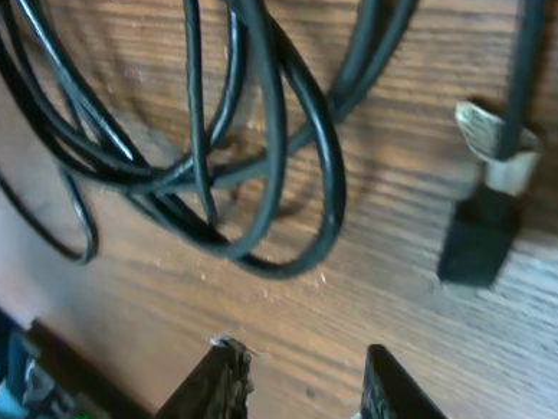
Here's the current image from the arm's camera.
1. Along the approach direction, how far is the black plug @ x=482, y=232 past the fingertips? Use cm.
Approximately 0.9 cm.
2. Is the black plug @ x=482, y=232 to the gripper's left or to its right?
Right.
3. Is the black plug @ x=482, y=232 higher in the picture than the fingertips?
Yes.
